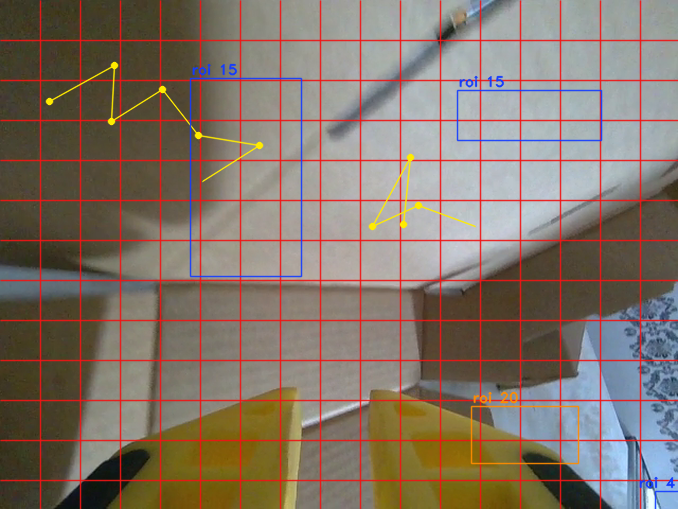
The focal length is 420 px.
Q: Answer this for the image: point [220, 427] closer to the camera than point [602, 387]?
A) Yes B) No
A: A) Yes
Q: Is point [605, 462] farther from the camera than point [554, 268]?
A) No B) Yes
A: B) Yes
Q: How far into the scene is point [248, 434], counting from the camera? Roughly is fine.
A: 3 in.
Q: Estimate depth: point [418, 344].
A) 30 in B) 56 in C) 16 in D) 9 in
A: D) 9 in
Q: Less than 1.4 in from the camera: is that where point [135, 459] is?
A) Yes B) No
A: B) No
